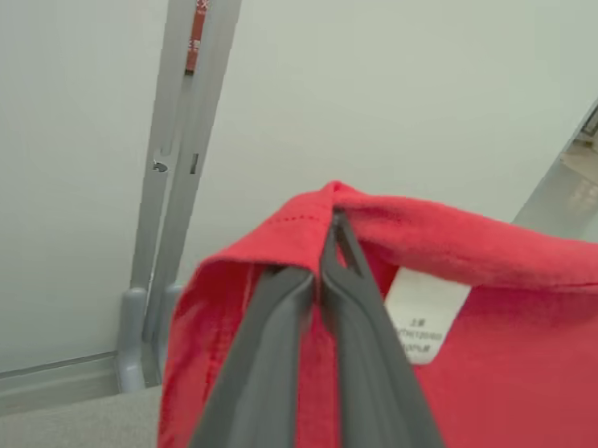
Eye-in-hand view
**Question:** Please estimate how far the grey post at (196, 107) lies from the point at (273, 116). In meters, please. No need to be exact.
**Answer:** About 0.11 m.

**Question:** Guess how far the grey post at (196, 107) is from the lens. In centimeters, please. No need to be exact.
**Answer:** About 51 cm.

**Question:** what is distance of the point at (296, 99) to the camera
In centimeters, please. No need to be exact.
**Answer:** About 57 cm.

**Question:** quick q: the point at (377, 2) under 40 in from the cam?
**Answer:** Yes.

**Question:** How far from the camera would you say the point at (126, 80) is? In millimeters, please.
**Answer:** About 454 mm.

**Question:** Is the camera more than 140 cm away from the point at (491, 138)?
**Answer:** No.

